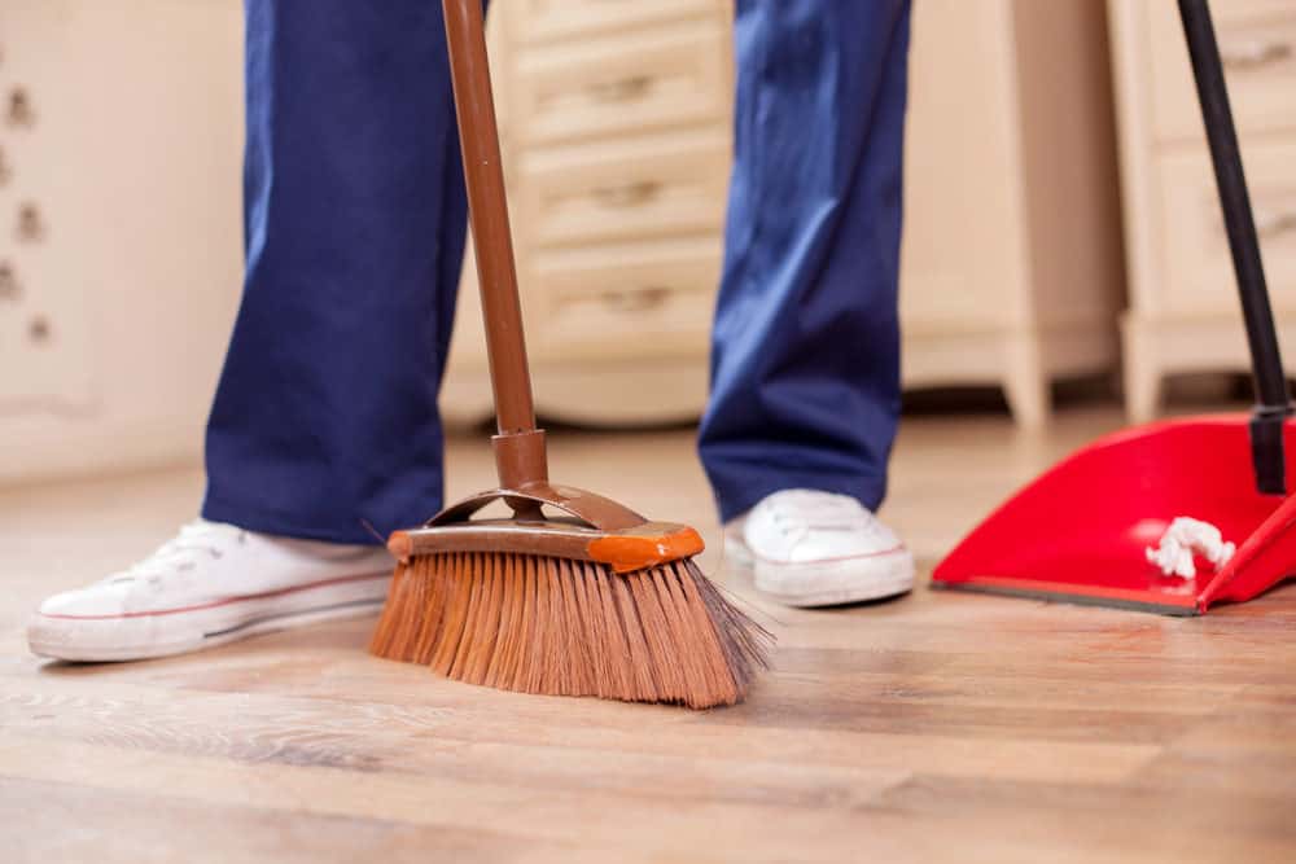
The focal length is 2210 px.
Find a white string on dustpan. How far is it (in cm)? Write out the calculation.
Position in the image: (1190, 545)
Edge pixels: (1147, 555), (1234, 544)
Span in pixels = sqrt((1234 - 1147)^2 + (555 - 544)^2) = 88 px
Physical span: about 5.7 cm
Distance = focal length * physical span / span in pixels = 2210 * 5.7 / 88 = 143.1 cm
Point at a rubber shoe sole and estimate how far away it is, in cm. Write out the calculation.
Position in the image: (201, 621)
Edge pixels: (30, 647), (385, 592)
Span in pixels = sqrt((385 - 30)^2 + (647 - 592)^2) = 359 px
Physical span: about 24.6 cm
Distance = focal length * physical span / span in pixels = 2210 * 24.6 / 359 = 151.4 cm
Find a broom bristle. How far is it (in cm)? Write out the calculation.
Position in the image: (572, 630)
Edge pixels: (385, 606), (766, 649)
Span in pixels = sqrt((766 - 385)^2 + (649 - 606)^2) = 383 px
Physical span: about 22.3 cm
Distance = focal length * physical span / span in pixels = 2210 * 22.3 / 383 = 128.7 cm
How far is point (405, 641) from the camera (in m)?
1.424
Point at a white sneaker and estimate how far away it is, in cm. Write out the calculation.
Position in the image: (209, 595)
Edge pixels: (27, 628), (390, 561)
Span in pixels = sqrt((390 - 27)^2 + (628 - 561)^2) = 369 px
Physical span: about 25.4 cm
Distance = focal length * physical span / span in pixels = 2210 * 25.4 / 369 = 152.1 cm
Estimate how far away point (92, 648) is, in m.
1.481
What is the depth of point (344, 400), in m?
1.532
